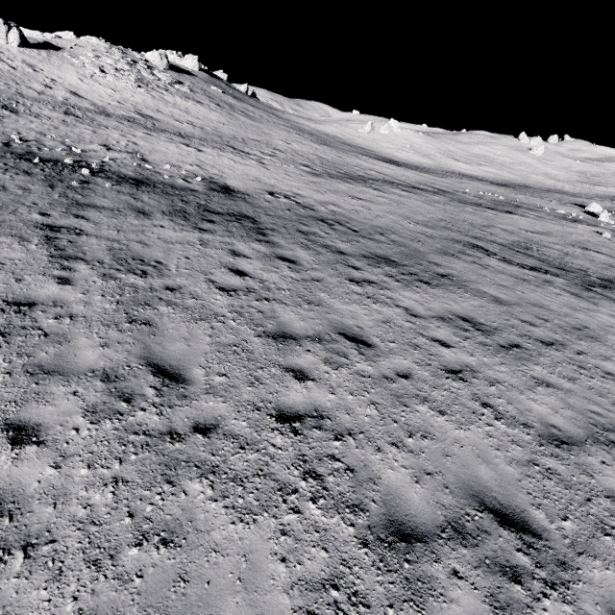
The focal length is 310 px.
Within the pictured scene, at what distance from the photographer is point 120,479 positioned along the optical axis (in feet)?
12.8

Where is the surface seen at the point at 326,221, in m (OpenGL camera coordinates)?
(0.90, 4.12, -14.74)

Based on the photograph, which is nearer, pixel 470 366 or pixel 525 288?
pixel 470 366

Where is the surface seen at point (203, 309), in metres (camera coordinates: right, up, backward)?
(-2.42, -0.06, -7.14)

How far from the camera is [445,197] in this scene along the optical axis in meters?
27.2

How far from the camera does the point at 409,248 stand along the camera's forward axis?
45.1ft

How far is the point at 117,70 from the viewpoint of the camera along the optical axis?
37094mm

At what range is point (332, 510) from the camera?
4066 mm

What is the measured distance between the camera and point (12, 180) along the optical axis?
11.4 metres

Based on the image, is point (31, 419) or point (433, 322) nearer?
point (31, 419)

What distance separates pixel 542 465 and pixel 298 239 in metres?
9.69

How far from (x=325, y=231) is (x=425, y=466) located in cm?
1053

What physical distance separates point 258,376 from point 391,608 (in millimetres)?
3639

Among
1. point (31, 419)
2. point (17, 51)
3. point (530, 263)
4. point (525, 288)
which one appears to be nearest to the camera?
point (31, 419)

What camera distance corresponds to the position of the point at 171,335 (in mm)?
6227

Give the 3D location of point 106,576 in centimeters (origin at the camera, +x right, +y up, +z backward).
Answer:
(-205, -274, -314)

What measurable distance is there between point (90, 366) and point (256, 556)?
400 centimetres

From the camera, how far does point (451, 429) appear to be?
5613 mm

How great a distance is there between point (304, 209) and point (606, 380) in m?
13.0

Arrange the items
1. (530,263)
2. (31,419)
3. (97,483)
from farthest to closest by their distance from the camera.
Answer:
(530,263)
(31,419)
(97,483)

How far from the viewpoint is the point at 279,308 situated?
7785 mm

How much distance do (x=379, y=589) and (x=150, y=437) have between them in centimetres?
346

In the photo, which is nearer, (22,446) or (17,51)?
(22,446)
